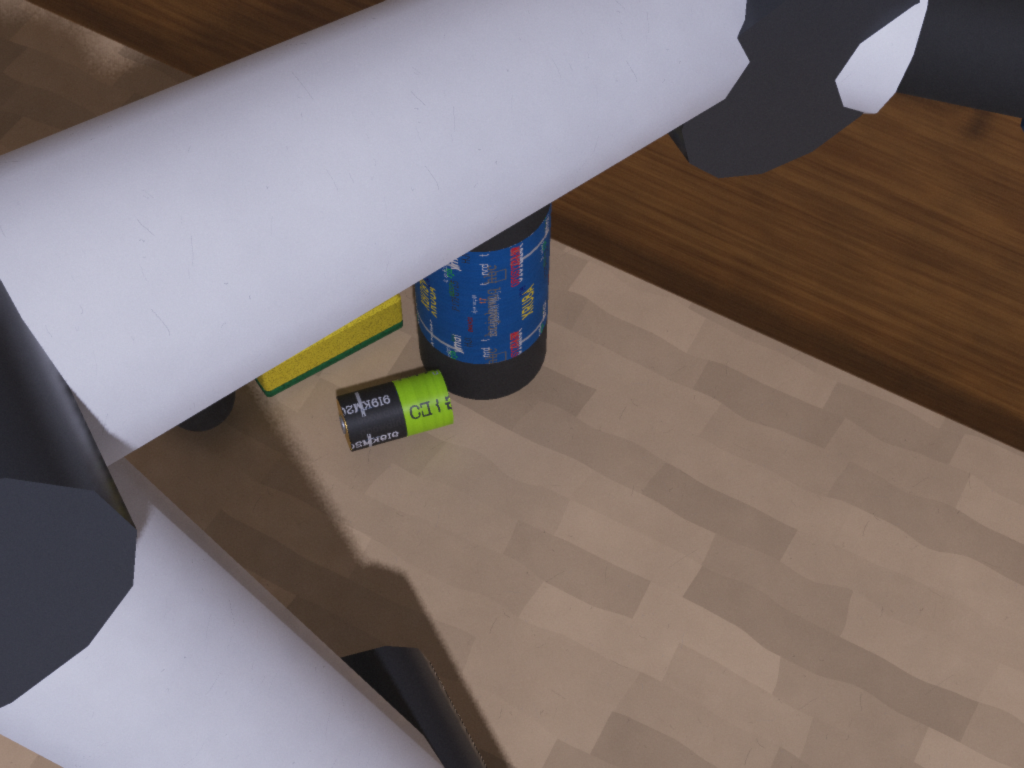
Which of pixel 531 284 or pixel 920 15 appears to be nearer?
pixel 920 15

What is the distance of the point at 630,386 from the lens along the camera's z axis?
112.7 centimetres

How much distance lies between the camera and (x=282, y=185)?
503 millimetres

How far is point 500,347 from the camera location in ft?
3.529

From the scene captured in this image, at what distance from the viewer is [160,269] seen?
0.468 metres

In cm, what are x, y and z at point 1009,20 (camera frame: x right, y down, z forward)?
(19.6, -14.3, 75.3)

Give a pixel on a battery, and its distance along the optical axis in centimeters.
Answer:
[395, 410], 108.3 centimeters

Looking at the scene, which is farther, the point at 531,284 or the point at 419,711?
the point at 531,284

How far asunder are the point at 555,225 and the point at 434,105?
117.1 cm

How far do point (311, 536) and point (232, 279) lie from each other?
1.975 ft

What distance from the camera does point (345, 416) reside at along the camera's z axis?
1079 millimetres

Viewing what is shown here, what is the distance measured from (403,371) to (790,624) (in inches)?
10.66

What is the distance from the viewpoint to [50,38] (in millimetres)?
1266

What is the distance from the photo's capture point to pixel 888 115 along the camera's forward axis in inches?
54.63

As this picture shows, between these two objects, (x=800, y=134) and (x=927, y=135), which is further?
(x=927, y=135)

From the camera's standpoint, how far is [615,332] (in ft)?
3.763

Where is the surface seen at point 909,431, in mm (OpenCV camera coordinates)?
(231, 28, 1112)

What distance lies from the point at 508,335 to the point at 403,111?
1.722 feet
